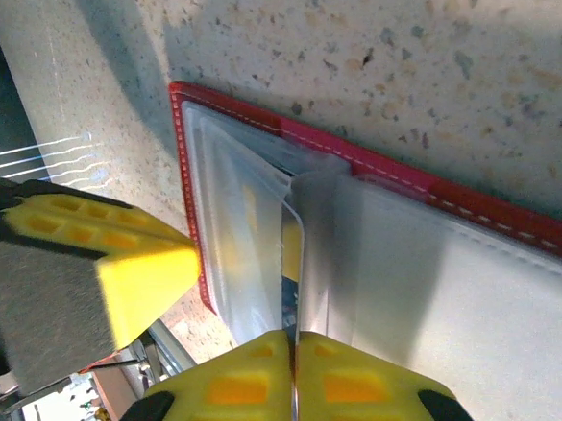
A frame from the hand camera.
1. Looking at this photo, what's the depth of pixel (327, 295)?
I'd say 0.097 m.
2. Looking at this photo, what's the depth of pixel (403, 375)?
I'd say 0.067 m.
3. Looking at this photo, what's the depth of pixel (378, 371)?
I'd say 0.069 m.
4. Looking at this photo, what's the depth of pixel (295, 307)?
I'd say 0.098 m.
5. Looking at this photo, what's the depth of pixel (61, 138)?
I'd say 0.371 m.
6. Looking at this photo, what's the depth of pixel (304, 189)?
I'd say 0.082 m.
